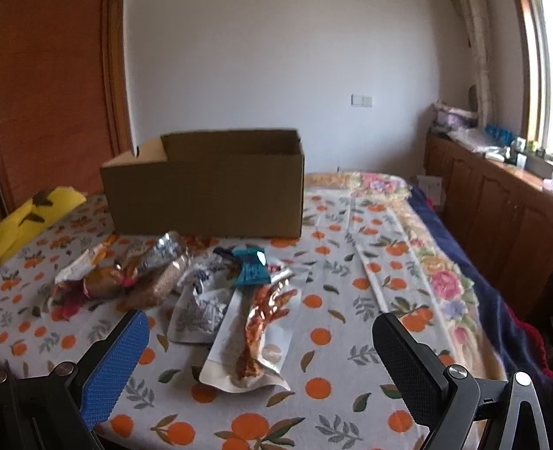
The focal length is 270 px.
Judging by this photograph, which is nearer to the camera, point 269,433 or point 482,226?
point 269,433

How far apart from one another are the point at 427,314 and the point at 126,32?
2.653 metres

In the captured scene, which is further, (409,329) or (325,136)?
(325,136)

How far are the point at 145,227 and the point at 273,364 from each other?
296 mm

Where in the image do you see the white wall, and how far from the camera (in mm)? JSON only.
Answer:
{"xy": [268, 40], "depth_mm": 1686}

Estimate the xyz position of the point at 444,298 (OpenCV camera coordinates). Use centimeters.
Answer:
(46.0, 19.4, 61.5)

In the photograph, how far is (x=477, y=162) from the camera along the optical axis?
125.6 centimetres

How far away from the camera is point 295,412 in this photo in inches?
6.64

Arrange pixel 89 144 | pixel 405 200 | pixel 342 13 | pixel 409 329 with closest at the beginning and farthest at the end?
pixel 409 329 → pixel 89 144 → pixel 405 200 → pixel 342 13

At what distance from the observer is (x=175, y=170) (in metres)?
0.339

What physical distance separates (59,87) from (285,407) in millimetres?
1219

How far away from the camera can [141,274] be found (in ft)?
0.879

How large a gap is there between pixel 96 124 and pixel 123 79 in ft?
3.992

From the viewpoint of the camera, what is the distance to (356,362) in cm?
20.8

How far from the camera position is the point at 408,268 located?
0.325m

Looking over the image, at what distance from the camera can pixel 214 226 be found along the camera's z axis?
384mm

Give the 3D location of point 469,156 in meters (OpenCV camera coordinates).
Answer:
(1.221, -0.440, 1.349)

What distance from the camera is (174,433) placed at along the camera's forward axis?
14.3 centimetres
